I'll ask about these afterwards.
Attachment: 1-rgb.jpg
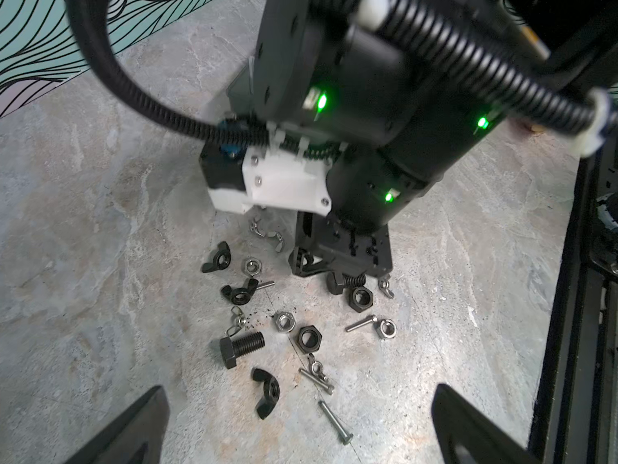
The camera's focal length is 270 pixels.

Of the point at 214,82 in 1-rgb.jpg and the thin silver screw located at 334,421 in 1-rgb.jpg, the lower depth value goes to the thin silver screw located at 334,421 in 1-rgb.jpg.
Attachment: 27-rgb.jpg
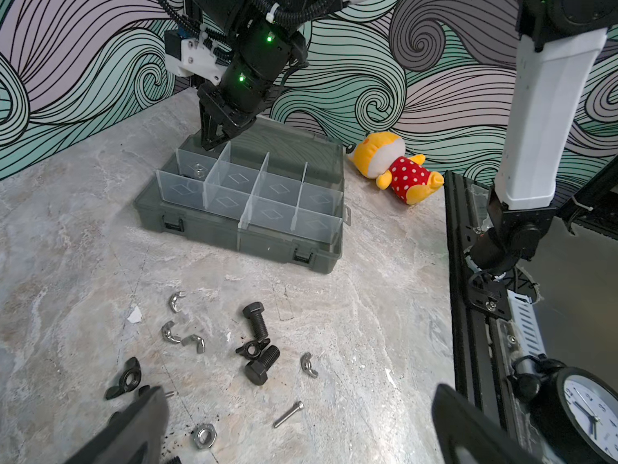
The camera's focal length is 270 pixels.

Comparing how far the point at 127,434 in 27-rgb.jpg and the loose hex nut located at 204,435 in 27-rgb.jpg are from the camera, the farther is the loose hex nut located at 204,435 in 27-rgb.jpg.
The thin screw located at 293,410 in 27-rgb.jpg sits 292 mm from the camera.
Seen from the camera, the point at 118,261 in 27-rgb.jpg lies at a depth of 361 mm.
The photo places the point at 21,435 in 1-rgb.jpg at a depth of 219 mm.
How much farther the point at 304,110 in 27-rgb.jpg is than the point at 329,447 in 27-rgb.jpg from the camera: 474 mm.
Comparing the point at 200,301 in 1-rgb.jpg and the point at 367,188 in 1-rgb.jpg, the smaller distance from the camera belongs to the point at 367,188 in 1-rgb.jpg.
